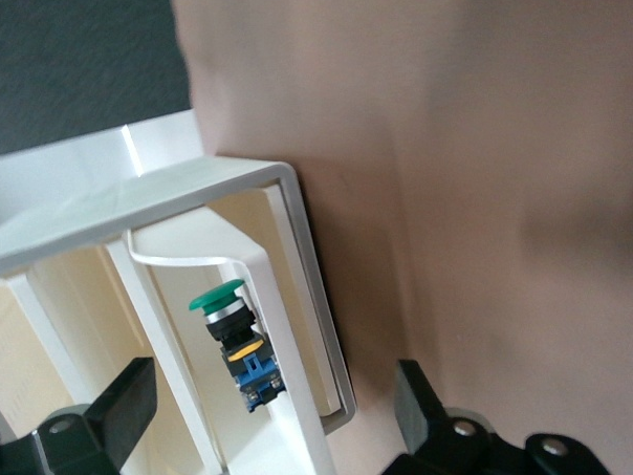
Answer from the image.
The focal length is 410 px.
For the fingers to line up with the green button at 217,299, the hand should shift 45 millimetres left.
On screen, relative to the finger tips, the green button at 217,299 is higher.
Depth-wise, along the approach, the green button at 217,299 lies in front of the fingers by 106 millimetres.
